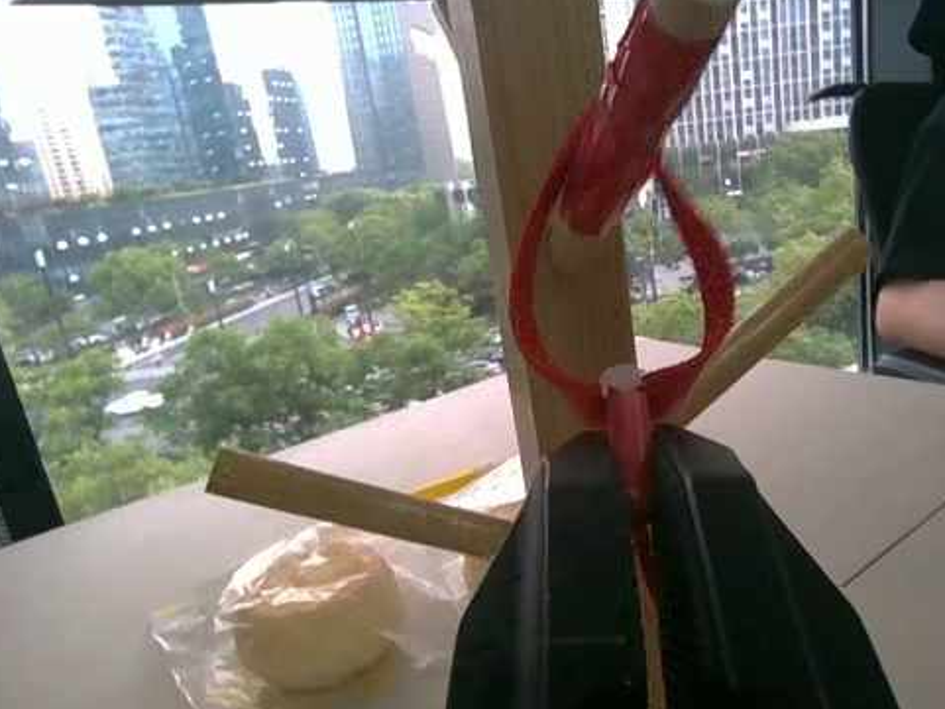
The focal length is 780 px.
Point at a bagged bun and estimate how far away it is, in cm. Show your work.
Position in the image: (313, 605)
Edges: (239, 654), (389, 569)
Span in pixels = sqrt((389 - 239)**2 + (654 - 569)**2) = 172 px
Actual span ~ 6.8 cm
Depth = focal length * actual span / span in pixels = 780 * 6.8 / 172 = 30.8 cm
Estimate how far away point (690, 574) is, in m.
0.067
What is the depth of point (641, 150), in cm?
9.0
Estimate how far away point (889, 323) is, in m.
0.840
